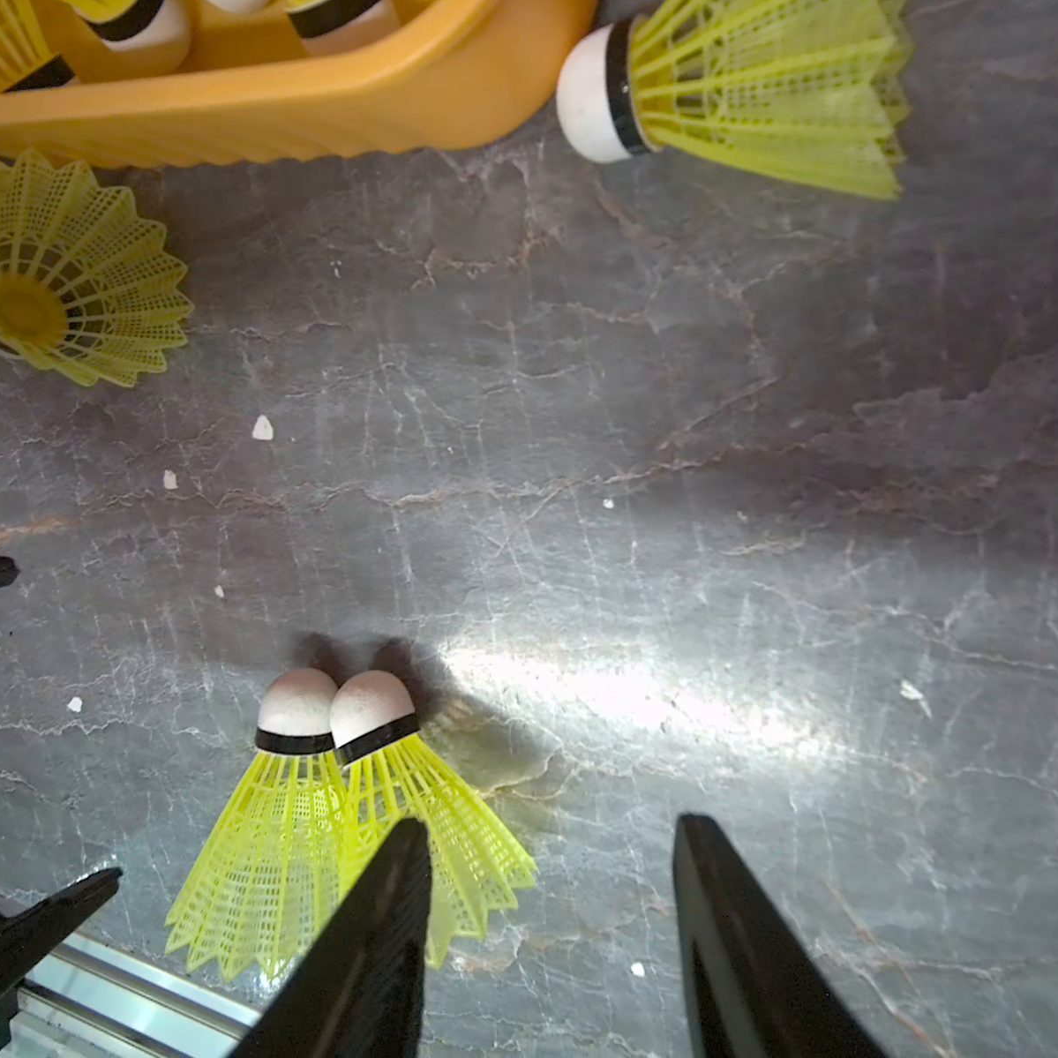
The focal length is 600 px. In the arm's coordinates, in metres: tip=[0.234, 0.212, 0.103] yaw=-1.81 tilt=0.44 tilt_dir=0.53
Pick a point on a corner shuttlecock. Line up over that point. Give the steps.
Corner shuttlecock: pixel (257, 901)
Going straight down, the gripper lands at: (648, 648)
Error right in the image: about -0.110 m
Error up in the image: about -0.073 m
Image right, in the arm's axes = (cos(yaw), sin(yaw)) = (cos(-1.81), sin(-1.81)) = (-0.237, -0.972)
Image up, in the arm's axes = (-sin(yaw), cos(yaw)) = (0.972, -0.237)
Move = error right * image right + error up * image up = -0.110 * (-0.237, -0.972) + (-0.073) * (0.972, -0.237) = (-0.045, 0.124) m
Goal = tip + move = (0.234, 0.212) + (-0.045, 0.124) = (0.189, 0.336) m
Length of the move = sqrt((-0.045)^2 + 0.124^2) = 0.132 m
Lined up to begin with (within 0.02 m)? 0.132 >= 0.02, so no
